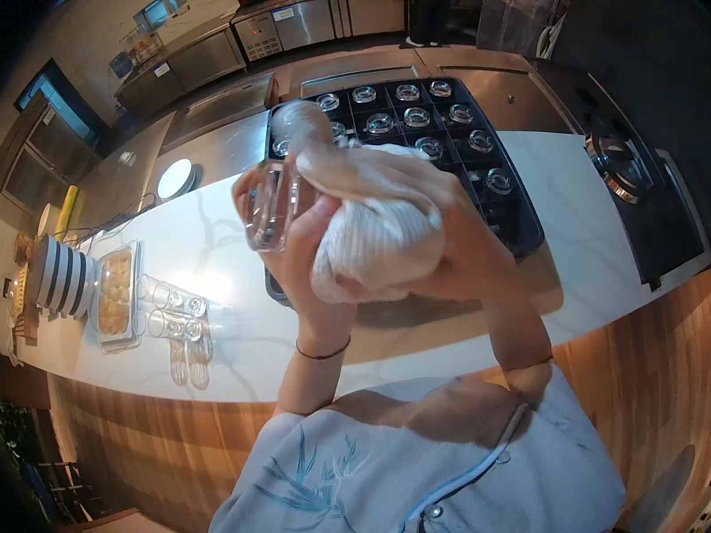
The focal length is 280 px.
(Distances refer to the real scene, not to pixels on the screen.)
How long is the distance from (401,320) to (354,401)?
0.208 metres

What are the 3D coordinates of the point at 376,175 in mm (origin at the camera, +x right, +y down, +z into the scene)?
(9, -41, 118)

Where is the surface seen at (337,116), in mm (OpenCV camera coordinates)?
(-49, -354, 577)

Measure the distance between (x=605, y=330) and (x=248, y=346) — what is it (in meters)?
1.964

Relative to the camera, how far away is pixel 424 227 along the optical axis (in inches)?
4.55

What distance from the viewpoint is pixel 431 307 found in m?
0.491

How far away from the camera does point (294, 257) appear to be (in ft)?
0.445

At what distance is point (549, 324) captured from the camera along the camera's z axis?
0.481 m

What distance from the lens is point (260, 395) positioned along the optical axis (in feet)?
1.746

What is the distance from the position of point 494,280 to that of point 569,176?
2.308 ft

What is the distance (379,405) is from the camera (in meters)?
0.326

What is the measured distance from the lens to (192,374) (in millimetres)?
555

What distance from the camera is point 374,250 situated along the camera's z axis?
0.112m

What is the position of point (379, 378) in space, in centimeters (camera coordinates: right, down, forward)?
(4.3, 21.3, 49.1)

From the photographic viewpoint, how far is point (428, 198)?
0.123 m
